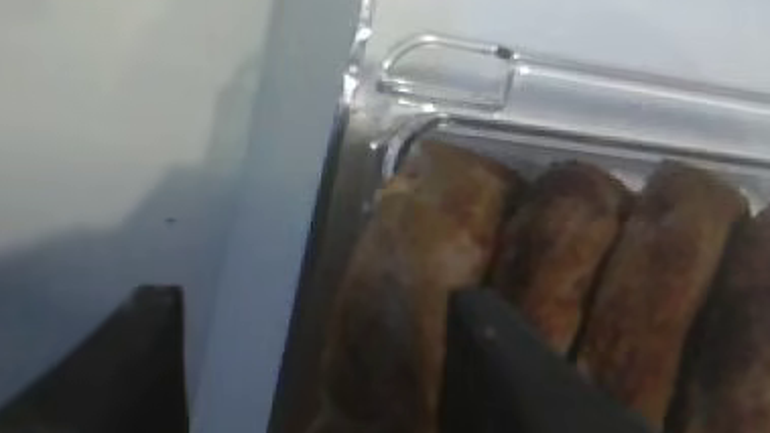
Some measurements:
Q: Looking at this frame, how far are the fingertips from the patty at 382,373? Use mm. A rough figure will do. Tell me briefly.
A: 9 millimetres from the fingertips.
